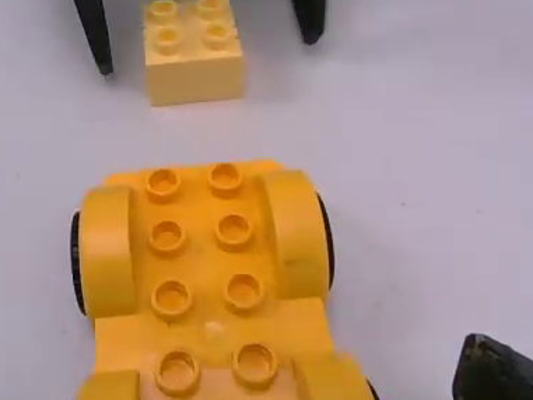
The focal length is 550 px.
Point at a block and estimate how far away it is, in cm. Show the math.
Position in the image: (197, 79)
Edges: (144, 54), (240, 45)
Size in the image = sqrt((240 - 144)^2 + (54 - 45)^2) = 96 px
True size: about 3.2 cm
Depth = focal length * true size / size in the image = 550 * 3.2 / 96 = 18.3 cm
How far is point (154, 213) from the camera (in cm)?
13.9
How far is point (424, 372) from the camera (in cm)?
13.2
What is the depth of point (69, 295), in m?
0.149
